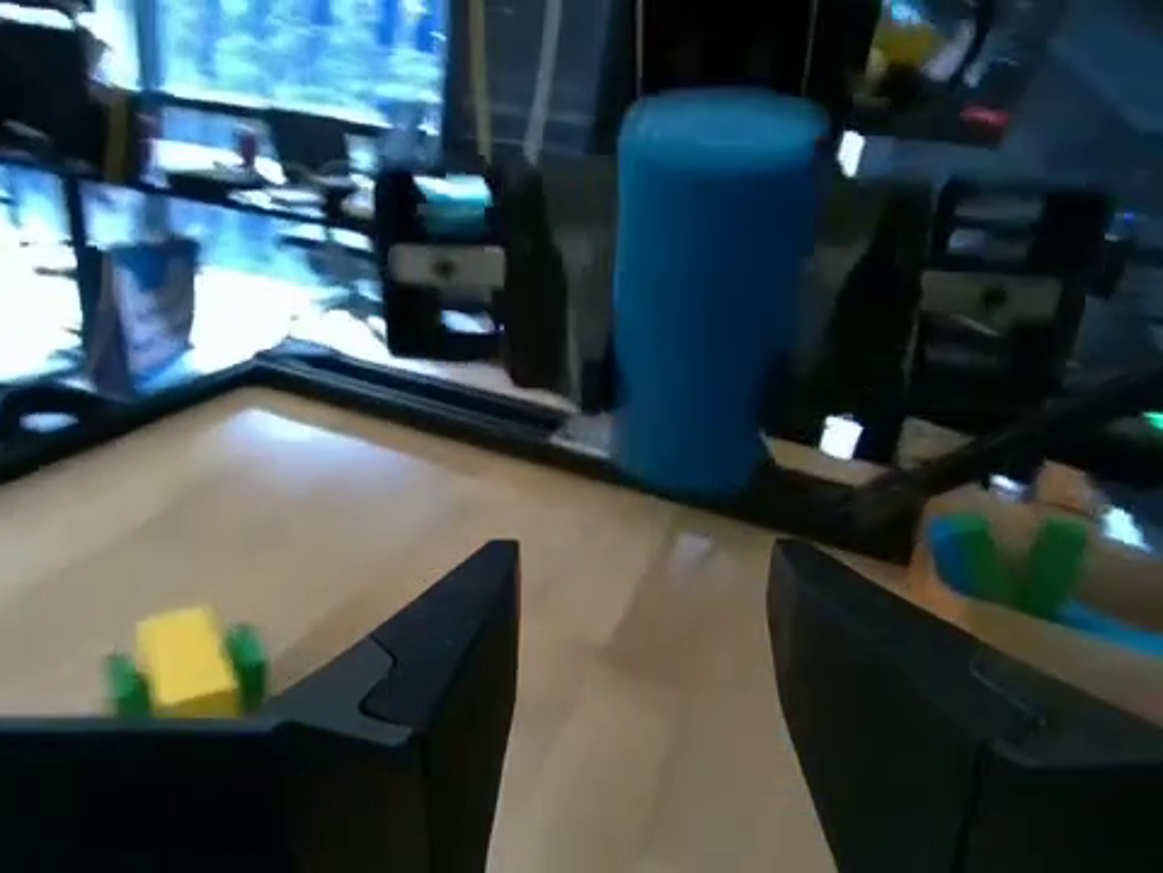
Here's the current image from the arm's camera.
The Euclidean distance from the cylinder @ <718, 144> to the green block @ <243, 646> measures 31.2 cm.
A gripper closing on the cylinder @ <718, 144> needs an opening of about 2.9 cm.
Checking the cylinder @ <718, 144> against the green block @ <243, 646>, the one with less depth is the cylinder.
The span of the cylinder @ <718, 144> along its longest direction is 6.8 cm.
